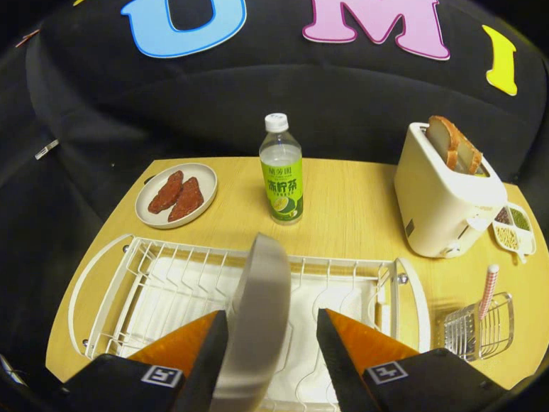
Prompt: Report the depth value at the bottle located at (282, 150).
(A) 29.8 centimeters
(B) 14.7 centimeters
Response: A

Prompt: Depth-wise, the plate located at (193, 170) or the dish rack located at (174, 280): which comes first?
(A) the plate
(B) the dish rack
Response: B

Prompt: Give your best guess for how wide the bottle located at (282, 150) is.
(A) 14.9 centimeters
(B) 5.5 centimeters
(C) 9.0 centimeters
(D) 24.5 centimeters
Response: B

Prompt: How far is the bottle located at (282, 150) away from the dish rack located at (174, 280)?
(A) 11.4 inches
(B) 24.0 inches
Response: A

